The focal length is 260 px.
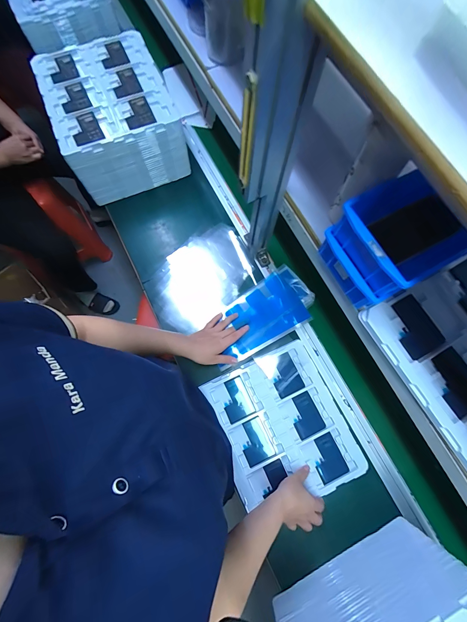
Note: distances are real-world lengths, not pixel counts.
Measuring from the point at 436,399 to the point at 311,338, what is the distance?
29.8cm

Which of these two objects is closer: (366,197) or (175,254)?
(366,197)

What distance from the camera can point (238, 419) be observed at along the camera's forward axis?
1.955 ft

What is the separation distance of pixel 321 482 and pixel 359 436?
0.445ft

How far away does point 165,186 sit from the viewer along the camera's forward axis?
0.764m

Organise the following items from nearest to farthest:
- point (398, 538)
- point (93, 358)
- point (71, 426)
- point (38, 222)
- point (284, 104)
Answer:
point (71, 426) < point (93, 358) < point (284, 104) < point (398, 538) < point (38, 222)

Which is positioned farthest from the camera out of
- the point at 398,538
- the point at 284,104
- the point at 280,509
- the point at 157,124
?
the point at 157,124

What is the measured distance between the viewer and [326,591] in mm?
473

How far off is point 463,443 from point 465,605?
8.73 inches

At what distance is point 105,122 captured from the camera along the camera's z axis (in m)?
0.639

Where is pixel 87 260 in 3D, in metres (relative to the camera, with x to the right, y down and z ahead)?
(-0.742, -0.257, 1.336)

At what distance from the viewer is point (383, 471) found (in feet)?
1.868

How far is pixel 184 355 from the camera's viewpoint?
1.773 ft

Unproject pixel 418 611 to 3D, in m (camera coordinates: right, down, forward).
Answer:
(0.270, 0.439, 0.376)

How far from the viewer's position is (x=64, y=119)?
629 millimetres

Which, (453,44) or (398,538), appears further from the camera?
(398,538)

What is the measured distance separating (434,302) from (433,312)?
0.65 inches

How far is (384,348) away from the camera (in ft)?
1.354

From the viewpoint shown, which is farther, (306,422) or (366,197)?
(306,422)

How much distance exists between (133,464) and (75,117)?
77.2cm

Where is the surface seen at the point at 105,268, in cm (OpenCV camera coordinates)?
(-68.5, -22.4, 140.3)

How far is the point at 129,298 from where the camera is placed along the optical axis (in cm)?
137.4

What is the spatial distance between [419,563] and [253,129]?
0.735 meters
